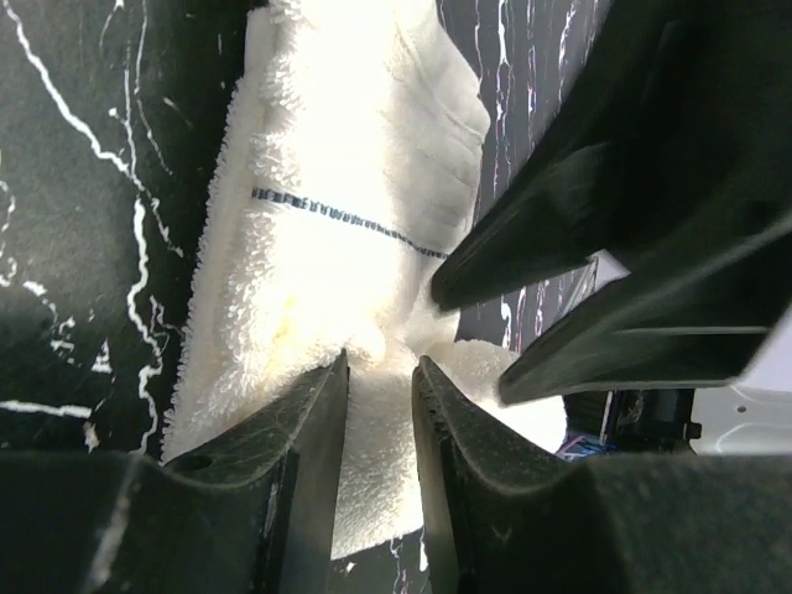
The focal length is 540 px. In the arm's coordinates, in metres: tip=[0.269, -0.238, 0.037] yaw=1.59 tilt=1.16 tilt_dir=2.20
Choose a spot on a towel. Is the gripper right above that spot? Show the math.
Towel: pixel (347, 178)
Spot straight below the gripper: (296, 351)
Gap right in the picture ≈ 0.009 m
Gap up in the picture ≈ 0.050 m
Picture right, in the arm's axes = (cos(yaw), sin(yaw)) = (cos(1.59), sin(1.59)) = (-0.019, 1.000)
Picture up, in the arm's axes = (-sin(yaw), cos(yaw)) = (-1.000, -0.019)
Move = gap right · picture right + gap up · picture up = 0.009 · (-0.019, 1.000) + 0.050 · (-1.000, -0.019) = (-0.050, 0.008) m
New position = tip + move = (0.269, -0.238) + (-0.050, 0.008) = (0.219, -0.230) m
Length of the move = √((-0.050)² + 0.008²) = 0.051 m
Lined up (within 0.02 m)? 0.051 ≥ 0.02, so no
